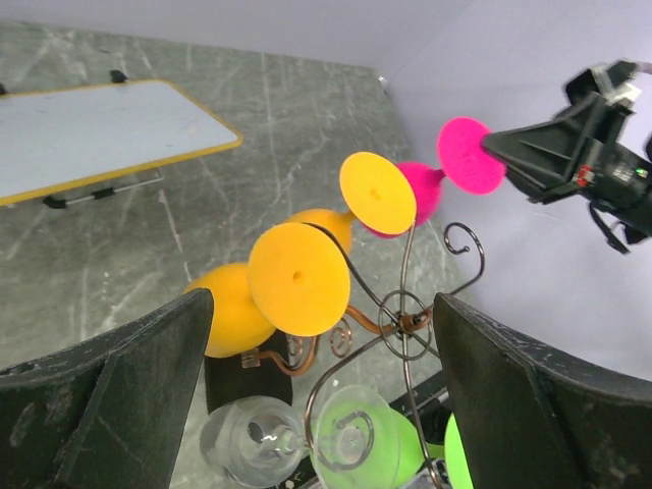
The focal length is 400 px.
Q: Could you estimate how far pixel x=511, y=207 is from the camera?
a: 84.1 centimetres
b: 121.9 centimetres
c: 58.0 centimetres
d: 176.7 centimetres
A: a
Q: whats closer to the camera pixel x=153, y=437 or pixel x=328, y=253
a: pixel x=153, y=437
b: pixel x=328, y=253
A: a
Q: what depth is pixel x=457, y=124 at
a: 36.2 centimetres
b: 52.4 centimetres
A: a
Q: Which is closer to where the photo was taken from, pixel x=120, y=217 or pixel x=517, y=140?
a: pixel x=517, y=140
b: pixel x=120, y=217
A: a
Q: What's the as-the-crow-flies distance from pixel x=511, y=207 to pixel x=328, y=253?
a: 37.3 centimetres
b: 242.6 centimetres
c: 69.7 centimetres
d: 130.0 centimetres
A: c
Q: how far apart pixel x=517, y=140 and pixel x=457, y=124
a: 1.6 centimetres
b: 10.5 centimetres
c: 5.7 centimetres
d: 3.1 centimetres
A: c
